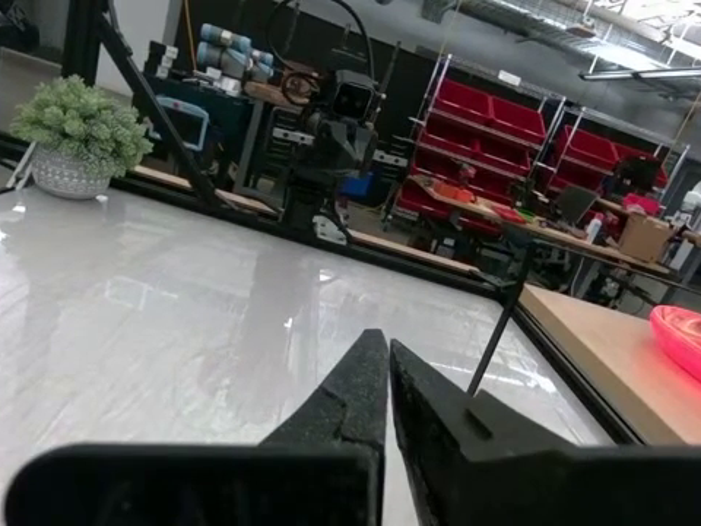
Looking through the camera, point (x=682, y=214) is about 3.3 meters away.
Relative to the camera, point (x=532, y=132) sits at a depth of 3.7 meters.
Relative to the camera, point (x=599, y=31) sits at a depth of 4.3 meters.
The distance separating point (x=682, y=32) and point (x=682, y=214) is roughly 1.8 meters.
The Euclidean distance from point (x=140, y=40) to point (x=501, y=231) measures 2.6 meters.
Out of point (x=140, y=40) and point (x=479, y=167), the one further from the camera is point (x=479, y=167).
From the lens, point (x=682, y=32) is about 4.1 meters away.
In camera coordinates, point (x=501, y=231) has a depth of 3.2 meters.
